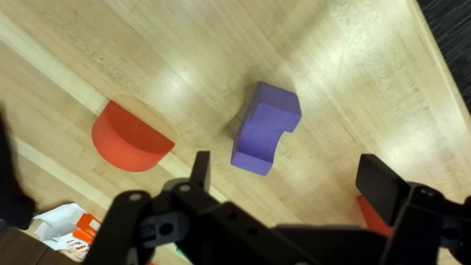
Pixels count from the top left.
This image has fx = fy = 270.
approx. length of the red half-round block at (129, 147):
7.4 cm.
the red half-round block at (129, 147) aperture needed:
5.2 cm.
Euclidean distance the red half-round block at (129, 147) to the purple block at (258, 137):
12.1 cm.
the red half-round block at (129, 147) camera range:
25.4 cm.
